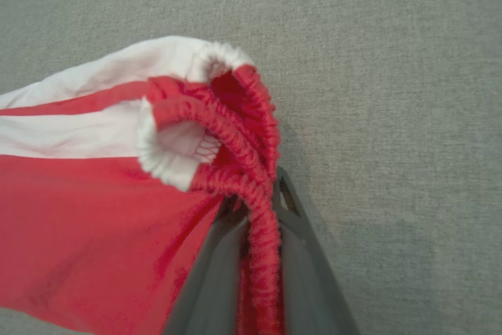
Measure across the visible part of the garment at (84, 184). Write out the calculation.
Physical size ≈ 15.3 cm
Edges: (84, 64), (86, 331)
Size in the image = √((86 − 84)² + (331 − 64)²) = 267 px
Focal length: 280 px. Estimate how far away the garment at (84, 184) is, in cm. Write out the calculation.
Depth = focal length × physical size ÷ size in the image = 280 × 15.3 ÷ 267 = 16.0 cm
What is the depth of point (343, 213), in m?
0.132
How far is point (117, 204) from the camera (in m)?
0.143
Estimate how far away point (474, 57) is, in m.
0.134
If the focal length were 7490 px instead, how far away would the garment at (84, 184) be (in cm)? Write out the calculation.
Depth = focal length × physical size ÷ size in the image = 7490 × 15.3 ÷ 267 = 429.2 cm
